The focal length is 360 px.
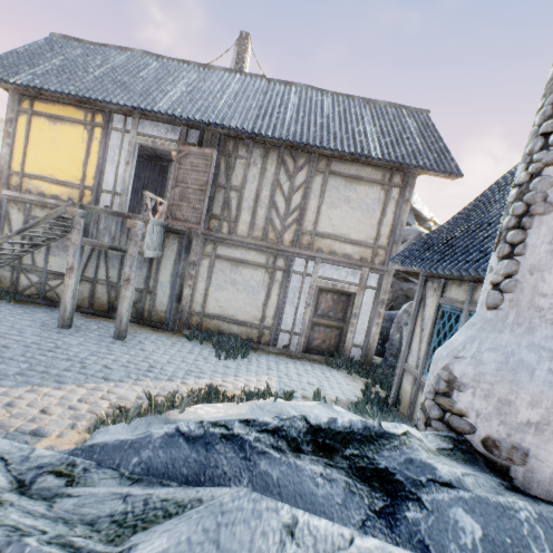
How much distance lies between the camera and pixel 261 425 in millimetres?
2326

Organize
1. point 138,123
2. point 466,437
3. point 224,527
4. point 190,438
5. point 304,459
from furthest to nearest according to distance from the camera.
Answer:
point 138,123, point 466,437, point 304,459, point 190,438, point 224,527

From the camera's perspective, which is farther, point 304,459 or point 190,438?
point 304,459

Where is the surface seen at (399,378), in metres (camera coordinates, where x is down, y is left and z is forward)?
(2.09, -2.50, 7.42)

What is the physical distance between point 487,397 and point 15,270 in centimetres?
1177

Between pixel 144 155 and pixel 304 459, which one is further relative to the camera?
pixel 144 155

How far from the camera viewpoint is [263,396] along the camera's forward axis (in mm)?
5969

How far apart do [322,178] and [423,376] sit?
239 inches

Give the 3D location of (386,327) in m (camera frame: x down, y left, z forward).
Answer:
(1.79, -3.81, 12.74)

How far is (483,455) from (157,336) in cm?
825

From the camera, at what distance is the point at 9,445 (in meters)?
1.92

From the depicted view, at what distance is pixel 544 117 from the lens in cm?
316

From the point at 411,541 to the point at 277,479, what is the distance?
33.3 inches

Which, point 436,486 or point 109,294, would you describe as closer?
point 436,486

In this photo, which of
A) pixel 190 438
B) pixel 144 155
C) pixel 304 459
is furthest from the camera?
pixel 144 155

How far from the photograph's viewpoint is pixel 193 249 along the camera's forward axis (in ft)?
33.6

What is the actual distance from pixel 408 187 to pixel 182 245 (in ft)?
21.9

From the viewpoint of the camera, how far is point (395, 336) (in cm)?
1158

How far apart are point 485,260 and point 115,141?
31.5 ft

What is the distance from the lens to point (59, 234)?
9824 mm

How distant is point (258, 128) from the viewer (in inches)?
386

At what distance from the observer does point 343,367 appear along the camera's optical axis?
9908 mm

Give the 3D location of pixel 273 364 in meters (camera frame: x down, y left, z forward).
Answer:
(2.29, 0.09, 9.25)
